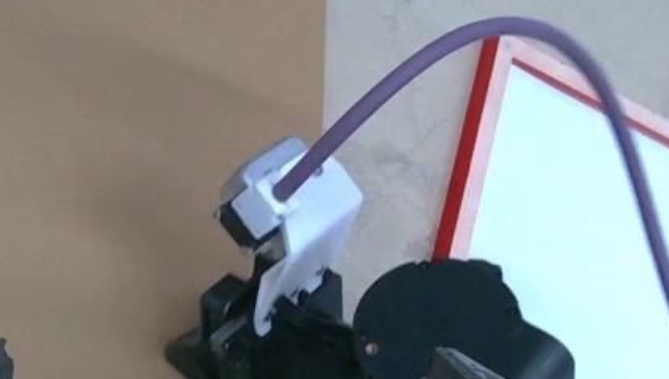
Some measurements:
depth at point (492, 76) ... 55.1 cm.
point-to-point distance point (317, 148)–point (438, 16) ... 29.6 cm.
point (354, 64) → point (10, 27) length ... 23.2 cm.
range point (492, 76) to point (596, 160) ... 13.2 cm.
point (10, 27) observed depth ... 38.7 cm.
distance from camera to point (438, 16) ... 54.2 cm.
